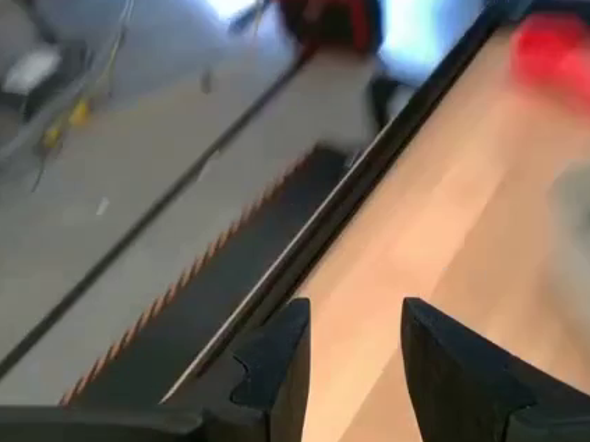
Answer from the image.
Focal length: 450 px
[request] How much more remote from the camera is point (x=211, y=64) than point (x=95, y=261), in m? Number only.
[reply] 0.79
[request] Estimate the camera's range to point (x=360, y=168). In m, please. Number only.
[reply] 0.44
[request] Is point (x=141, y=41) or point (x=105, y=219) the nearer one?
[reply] point (x=105, y=219)
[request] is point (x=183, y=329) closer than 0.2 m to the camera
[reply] No.
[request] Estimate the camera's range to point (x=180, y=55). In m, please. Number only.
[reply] 2.77
